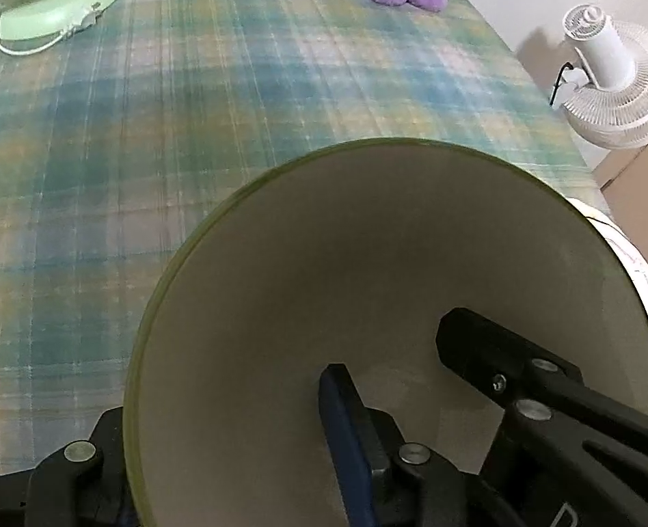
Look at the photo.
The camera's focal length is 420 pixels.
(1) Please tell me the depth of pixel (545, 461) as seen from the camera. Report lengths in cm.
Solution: 5.6 cm
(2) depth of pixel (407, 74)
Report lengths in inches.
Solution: 15.5 in
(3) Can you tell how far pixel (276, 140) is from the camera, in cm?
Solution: 31.3 cm
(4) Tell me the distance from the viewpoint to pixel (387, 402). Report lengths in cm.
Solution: 13.2 cm
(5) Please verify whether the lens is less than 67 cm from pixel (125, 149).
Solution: yes
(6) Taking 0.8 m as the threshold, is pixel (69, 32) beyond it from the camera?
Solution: no
